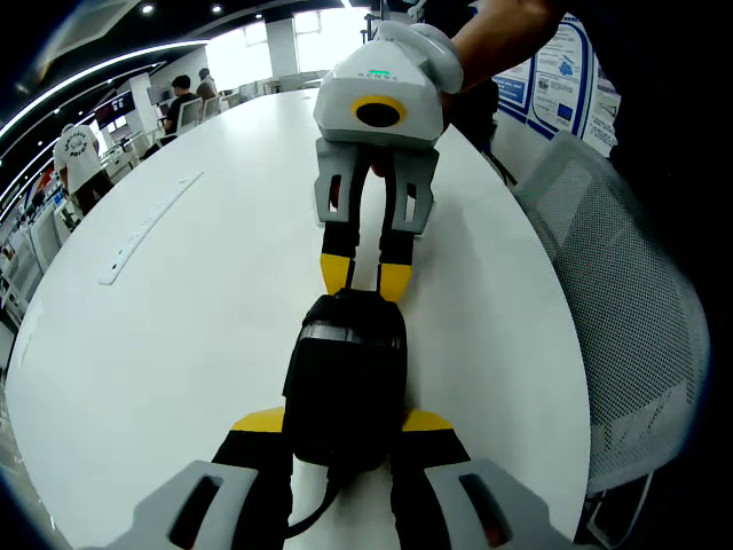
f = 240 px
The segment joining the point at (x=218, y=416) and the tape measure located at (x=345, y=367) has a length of 13 centimetres.
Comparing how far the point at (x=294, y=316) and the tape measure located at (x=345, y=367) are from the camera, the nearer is the tape measure located at (x=345, y=367).
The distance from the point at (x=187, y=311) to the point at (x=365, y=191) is 25 centimetres.
